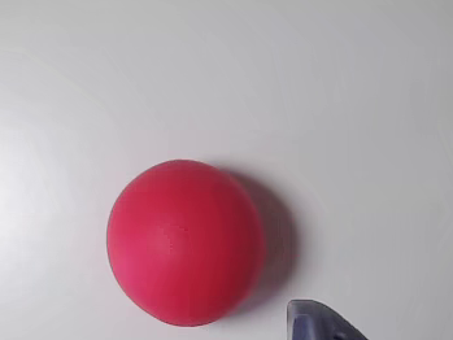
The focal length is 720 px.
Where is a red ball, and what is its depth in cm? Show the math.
Location: (186, 247)
Endpoints: (128, 185), (242, 299)
Size in pixels = √((242 − 128)² + (299 − 185)²) = 161 px
Actual size ≈ 5.9 cm
Distance = focal length × actual size ÷ size in pixels = 720 × 5.9 ÷ 161 = 26.4 cm
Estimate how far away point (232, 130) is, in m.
0.30
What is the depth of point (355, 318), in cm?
29.9
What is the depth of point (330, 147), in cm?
30.5
